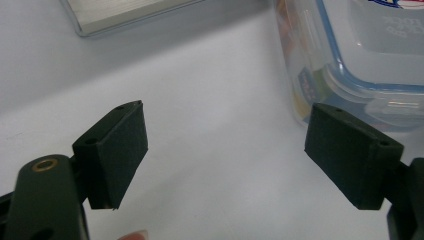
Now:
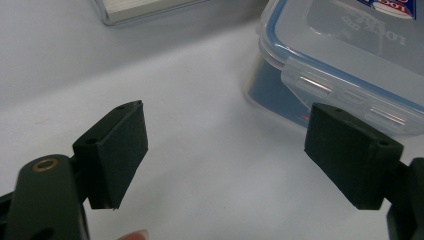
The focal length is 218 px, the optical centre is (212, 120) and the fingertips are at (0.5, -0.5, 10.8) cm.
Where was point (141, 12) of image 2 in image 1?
[115, 22]
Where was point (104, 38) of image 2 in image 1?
[79, 49]
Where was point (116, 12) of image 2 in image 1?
[89, 23]
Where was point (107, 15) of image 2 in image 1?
[80, 27]
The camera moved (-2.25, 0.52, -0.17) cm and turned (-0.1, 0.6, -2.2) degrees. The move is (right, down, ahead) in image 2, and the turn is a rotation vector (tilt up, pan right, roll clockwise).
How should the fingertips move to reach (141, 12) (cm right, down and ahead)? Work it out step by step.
In image 1: (115, 22)
Lens distortion: small
With the camera's turn undone = (115, 22) rotated by (0.1, -0.6, 2.2) degrees = (116, 17)
Disparity in x = 116 − 141 = -25 px
Pixels from centre = 116 − 212 = -96 px
Depth = (focal length × move right − pixels from centre × move ahead) ÷ disparity = (218 × (-2.25) − (-96) × (-0.17)) ÷ (-25) = (-490.5 − 16.32) ÷ (-25) = -506.82 ÷ (-25) = 20.3 cm
Right of the camera = (x − centre x) × depth ÷ focal length = (141 − 212) × 20.3 ÷ 218 = -6.6 cm
Down from the camera = (y − centre y) × depth ÷ focal length = (12 − 120) × 20.3 ÷ 218 = -10.1 cm
From the fingertips = (right, down, depth) − fingertips = (-6.6, -10.1, 20.3) − (0.5, -0.5, 10.8) = (-7.1, -9.6, 9.5) cm
Would the fingertips close on that exact spot? no
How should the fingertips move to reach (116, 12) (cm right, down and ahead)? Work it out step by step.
In image 1: (89, 23)
Lens distortion: small
With the camera's turn undone = (89, 23) rotated by (0.1, -0.6, 2.2) degrees = (90, 17)
Disparity in x = 90 − 116 = -26 px
Pixels from centre = 90 − 212 = -122 px
Depth = (focal length × move right − pixels from centre × move ahead) ÷ disparity = (218 × (-2.25) − (-122) × (-0.17)) ÷ (-26) = (-490.5 − 20.74) ÷ (-26) = -511.24 ÷ (-26) = 19.7 cm
Right of the camera = (x − centre x) × depth ÷ focal length = (116 − 212) × 19.7 ÷ 218 = -8.7 cm
Down from the camera = (y − centre y) × depth ÷ focal length = (12 − 120) × 19.7 ÷ 218 = -9.8 cm
From the fingertips = (right, down, depth) − fingertips = (-8.7, -9.8, 19.7) − (0.5, -0.5, 10.8) = (-9.2, -9.3, 8.9) cm
Would the fingertips close on that exact spot? no
